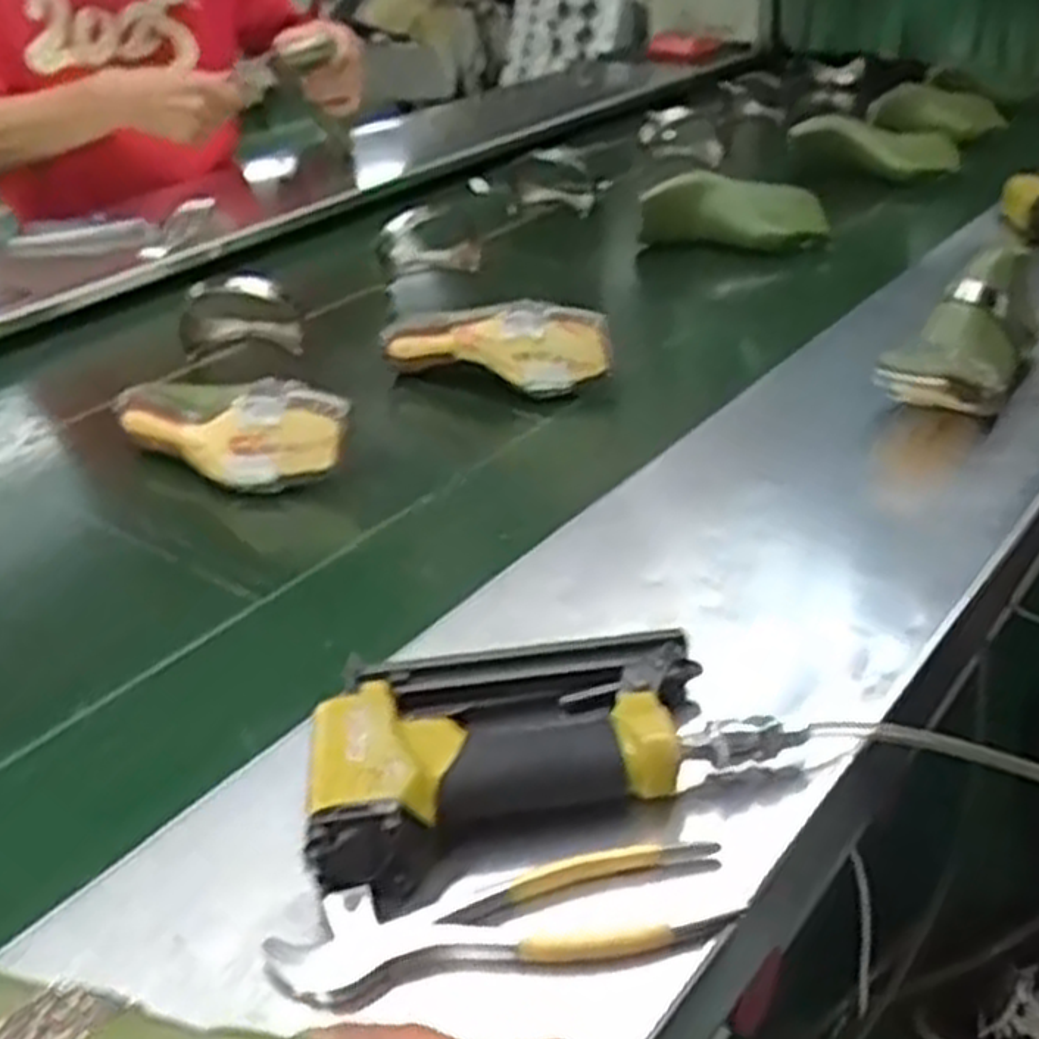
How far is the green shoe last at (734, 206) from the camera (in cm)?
134.9
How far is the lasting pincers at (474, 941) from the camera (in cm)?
48.0
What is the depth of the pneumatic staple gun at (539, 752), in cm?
55.3
